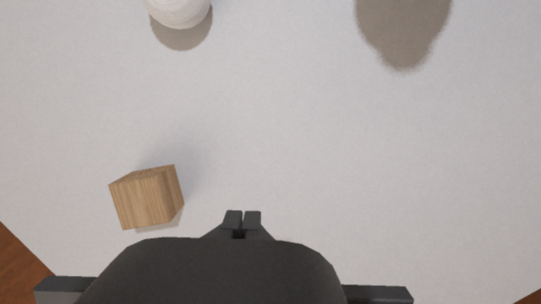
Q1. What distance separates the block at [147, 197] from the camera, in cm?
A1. Depth: 17.7 centimetres.

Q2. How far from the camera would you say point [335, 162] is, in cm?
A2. Looks like 20.8 centimetres.

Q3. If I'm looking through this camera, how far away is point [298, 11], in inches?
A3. Roughly 7.3 inches from the viewpoint.

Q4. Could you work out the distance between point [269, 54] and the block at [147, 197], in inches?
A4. The distance is about 5.2 inches.

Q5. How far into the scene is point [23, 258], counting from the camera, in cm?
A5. Maybe 110.1 centimetres.

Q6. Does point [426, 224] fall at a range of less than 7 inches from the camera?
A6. No.

